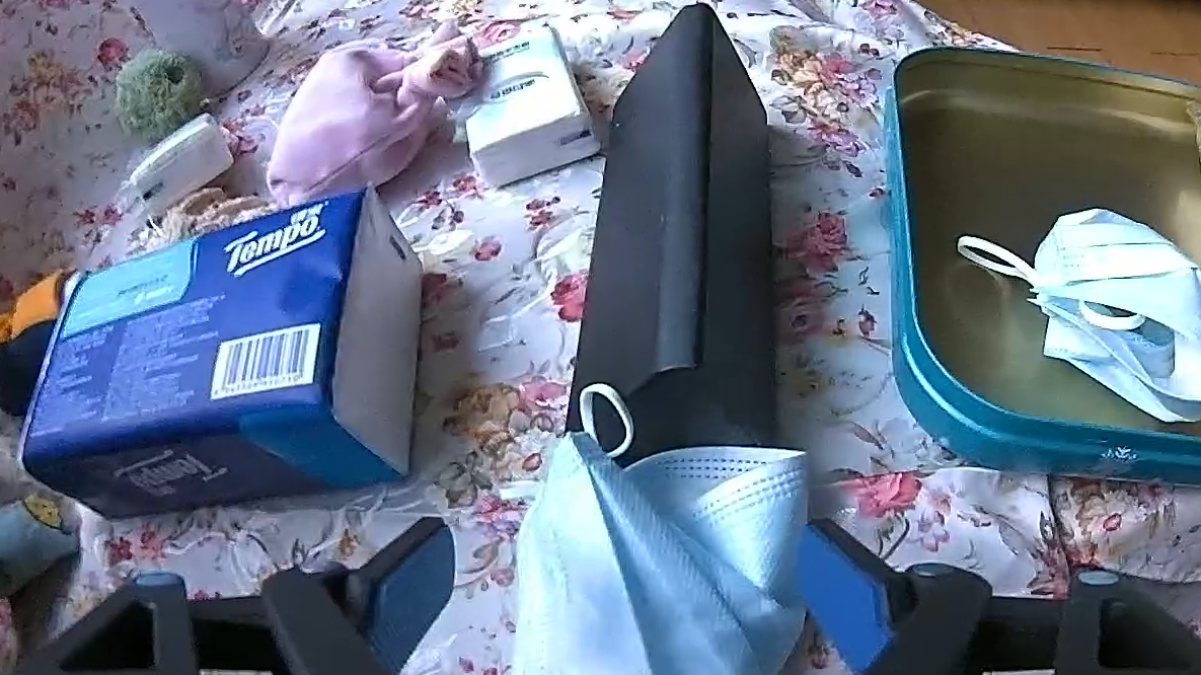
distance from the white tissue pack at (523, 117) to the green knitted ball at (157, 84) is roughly 26.9 centimeters
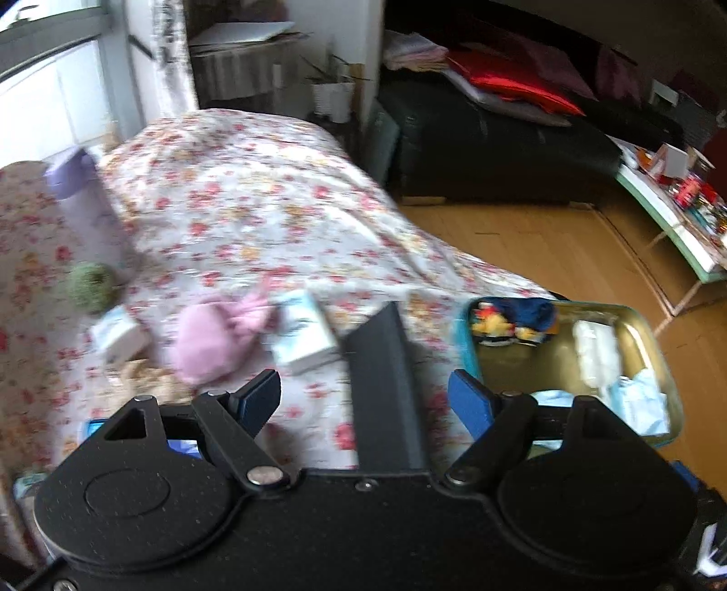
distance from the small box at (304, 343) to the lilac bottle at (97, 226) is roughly 27.9 centimeters
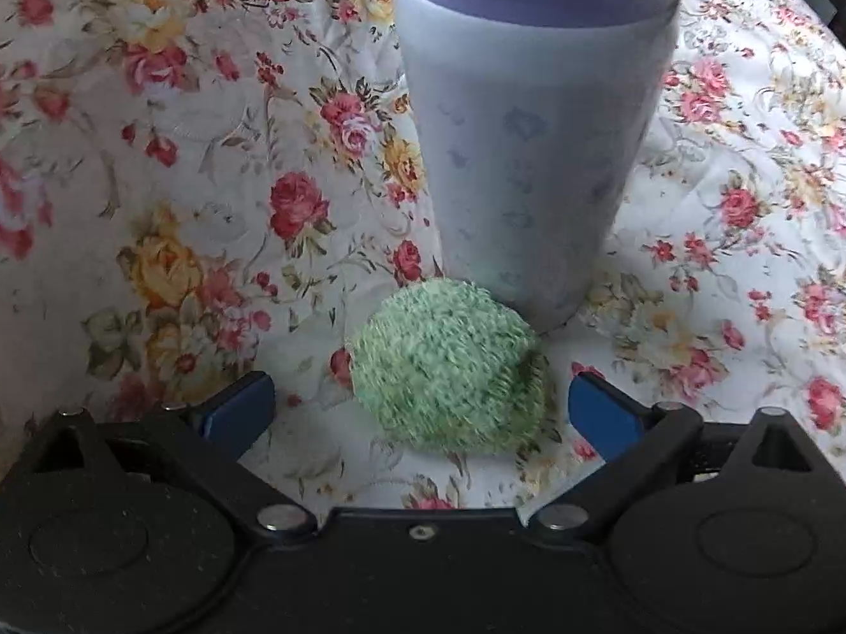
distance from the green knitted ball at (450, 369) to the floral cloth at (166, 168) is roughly 10.1 centimeters
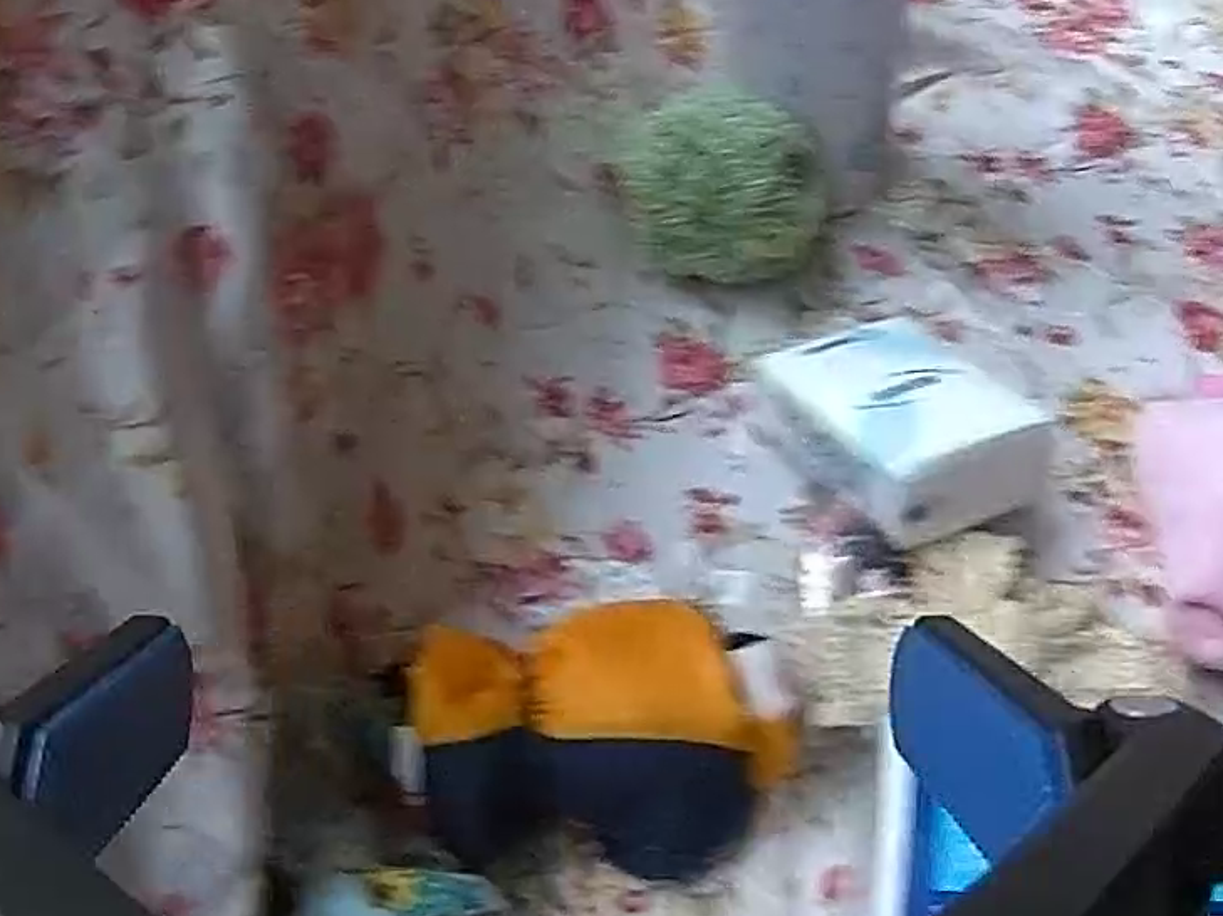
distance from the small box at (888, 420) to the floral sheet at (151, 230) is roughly 18.4 centimeters
